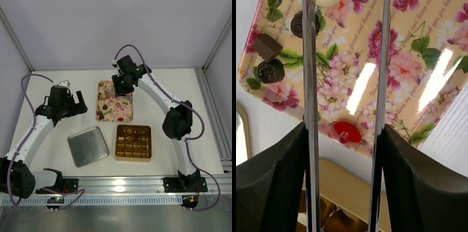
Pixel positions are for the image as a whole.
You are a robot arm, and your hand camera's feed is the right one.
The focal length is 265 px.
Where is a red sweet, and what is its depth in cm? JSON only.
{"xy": [348, 132], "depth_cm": 29.0}
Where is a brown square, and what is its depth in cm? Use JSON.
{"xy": [267, 46], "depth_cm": 26.7}
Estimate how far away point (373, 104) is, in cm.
28.4
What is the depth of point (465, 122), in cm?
27.3
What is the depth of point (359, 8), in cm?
25.4
